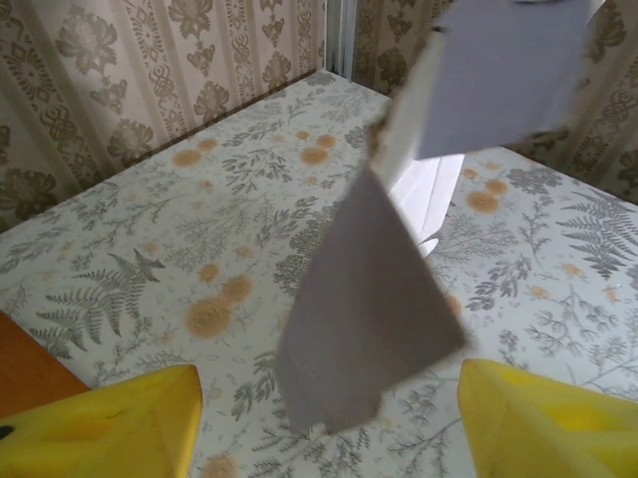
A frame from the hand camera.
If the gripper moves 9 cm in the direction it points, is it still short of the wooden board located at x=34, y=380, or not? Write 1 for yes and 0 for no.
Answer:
1
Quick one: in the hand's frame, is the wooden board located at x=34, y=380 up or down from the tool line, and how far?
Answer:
17.7 cm down.
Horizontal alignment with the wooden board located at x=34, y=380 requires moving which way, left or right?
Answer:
Left.
